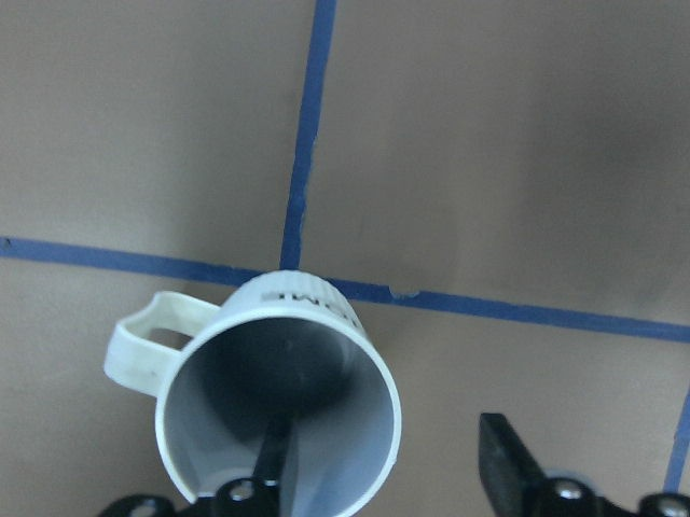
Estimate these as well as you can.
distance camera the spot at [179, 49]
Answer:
Approximately 237mm
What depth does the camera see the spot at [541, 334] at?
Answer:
Approximately 276mm
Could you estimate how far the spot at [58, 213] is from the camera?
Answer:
Approximately 244mm
